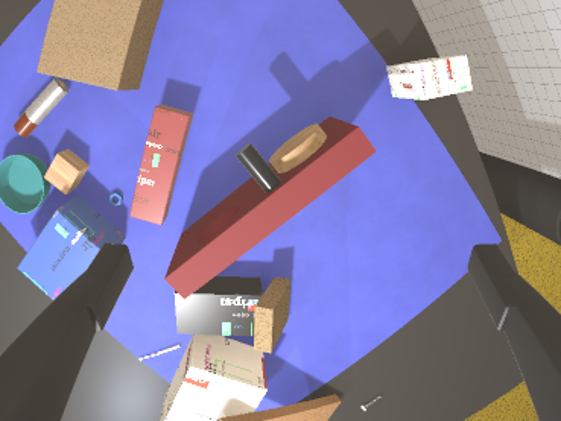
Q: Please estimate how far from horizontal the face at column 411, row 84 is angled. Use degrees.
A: 90
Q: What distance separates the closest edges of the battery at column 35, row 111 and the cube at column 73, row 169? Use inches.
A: 1.6
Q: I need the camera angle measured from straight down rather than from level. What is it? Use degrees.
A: 18
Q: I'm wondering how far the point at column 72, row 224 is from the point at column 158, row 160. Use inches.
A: 4.2
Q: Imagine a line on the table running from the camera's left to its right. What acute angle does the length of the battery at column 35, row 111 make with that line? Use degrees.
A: 39
